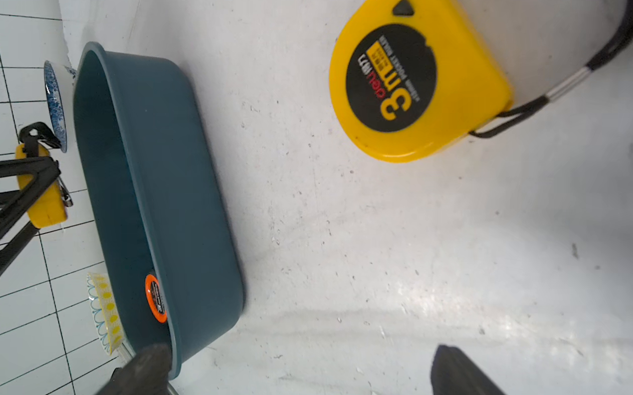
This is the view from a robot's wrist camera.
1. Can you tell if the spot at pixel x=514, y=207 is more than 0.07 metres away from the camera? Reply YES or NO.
YES.
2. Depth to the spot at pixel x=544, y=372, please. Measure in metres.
0.130 metres.
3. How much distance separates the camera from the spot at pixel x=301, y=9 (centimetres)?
17.2 centimetres.
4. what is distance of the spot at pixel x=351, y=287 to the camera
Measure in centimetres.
18.9 centimetres.
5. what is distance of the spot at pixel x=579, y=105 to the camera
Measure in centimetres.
10.5 centimetres.
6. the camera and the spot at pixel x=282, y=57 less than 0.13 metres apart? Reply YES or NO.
NO.
